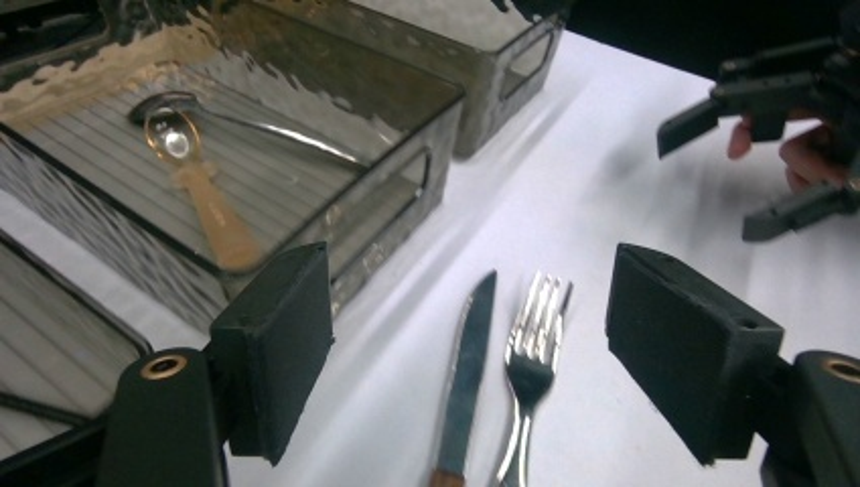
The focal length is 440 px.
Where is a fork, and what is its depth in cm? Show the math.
Location: (536, 329)
Opposite edges: (508, 377), (550, 385)
Size in the image = sqrt((550 - 508)^2 + (385 - 377)^2) = 43 px
True size: about 2.0 cm
Distance = focal length * true size / size in the image = 440 * 2.0 / 43 = 20.5 cm
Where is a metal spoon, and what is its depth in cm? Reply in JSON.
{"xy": [171, 130], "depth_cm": 28.5}
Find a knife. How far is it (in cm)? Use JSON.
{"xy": [469, 350], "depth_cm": 21.0}
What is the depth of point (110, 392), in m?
0.177
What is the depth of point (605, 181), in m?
0.315
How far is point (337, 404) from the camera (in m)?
0.188
